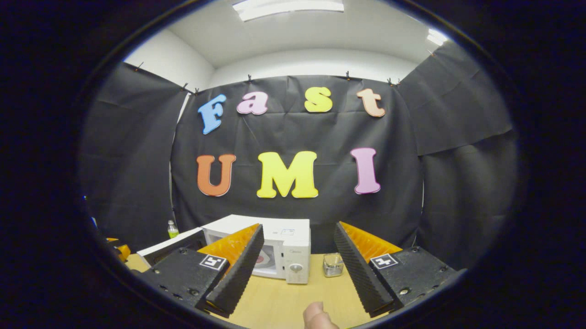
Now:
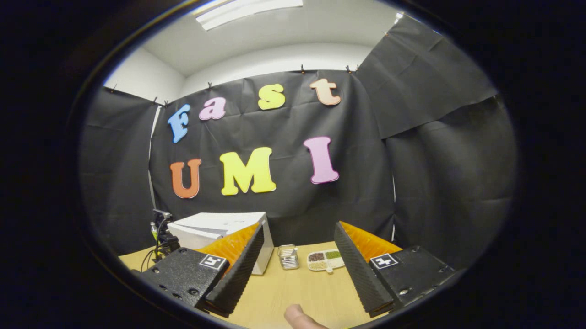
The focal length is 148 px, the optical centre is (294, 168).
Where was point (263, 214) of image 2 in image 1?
[308, 221]
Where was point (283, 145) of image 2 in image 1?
[328, 151]
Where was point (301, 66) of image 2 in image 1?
[346, 73]
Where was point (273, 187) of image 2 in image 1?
[315, 194]
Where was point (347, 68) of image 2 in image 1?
[388, 81]
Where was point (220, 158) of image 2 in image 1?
[259, 157]
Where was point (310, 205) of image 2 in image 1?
[348, 215]
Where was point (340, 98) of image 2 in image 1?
[384, 110]
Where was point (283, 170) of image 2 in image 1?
[327, 177]
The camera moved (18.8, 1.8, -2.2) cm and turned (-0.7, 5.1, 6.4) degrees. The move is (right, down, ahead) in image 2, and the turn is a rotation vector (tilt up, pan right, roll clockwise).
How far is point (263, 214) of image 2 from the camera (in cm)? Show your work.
In image 1: (308, 221)
Lens distortion: too large to triangulate
Estimated depth: about 69.3 cm
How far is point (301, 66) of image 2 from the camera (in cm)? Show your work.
In image 1: (346, 73)
Lens distortion: too large to triangulate
Estimated depth: about 98.1 cm
